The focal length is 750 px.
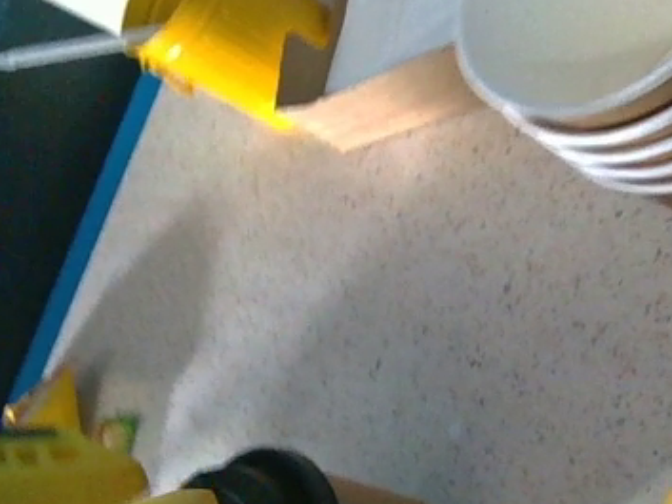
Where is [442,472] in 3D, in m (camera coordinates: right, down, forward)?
(0.050, 0.102, 0.341)

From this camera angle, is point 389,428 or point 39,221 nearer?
point 389,428

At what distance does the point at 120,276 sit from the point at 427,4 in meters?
0.356

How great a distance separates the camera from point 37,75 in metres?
0.724

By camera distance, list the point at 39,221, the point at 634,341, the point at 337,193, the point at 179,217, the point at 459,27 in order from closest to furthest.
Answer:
the point at 459,27
the point at 634,341
the point at 337,193
the point at 179,217
the point at 39,221

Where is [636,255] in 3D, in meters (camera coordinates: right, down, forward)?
(0.127, 0.002, 0.302)

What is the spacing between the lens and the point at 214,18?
0.441 meters

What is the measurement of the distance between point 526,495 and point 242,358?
0.227m

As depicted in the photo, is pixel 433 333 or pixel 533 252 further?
pixel 433 333

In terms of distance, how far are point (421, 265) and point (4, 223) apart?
0.488 m

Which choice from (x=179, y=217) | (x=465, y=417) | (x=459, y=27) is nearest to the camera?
(x=459, y=27)

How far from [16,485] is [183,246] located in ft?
1.067

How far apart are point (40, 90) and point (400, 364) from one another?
1.664 feet

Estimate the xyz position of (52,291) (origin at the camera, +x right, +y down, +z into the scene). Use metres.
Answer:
(-0.272, 0.039, 0.759)

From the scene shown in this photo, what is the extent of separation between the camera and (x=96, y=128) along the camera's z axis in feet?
2.513

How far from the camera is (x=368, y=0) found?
1.557ft

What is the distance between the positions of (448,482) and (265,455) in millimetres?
100

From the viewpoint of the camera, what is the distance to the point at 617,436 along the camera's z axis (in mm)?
283

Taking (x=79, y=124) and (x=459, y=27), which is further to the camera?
(x=79, y=124)

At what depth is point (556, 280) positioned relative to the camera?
0.327 metres

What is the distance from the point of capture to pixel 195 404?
505mm

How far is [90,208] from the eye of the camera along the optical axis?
75.2cm

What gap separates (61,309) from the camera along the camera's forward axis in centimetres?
73.4
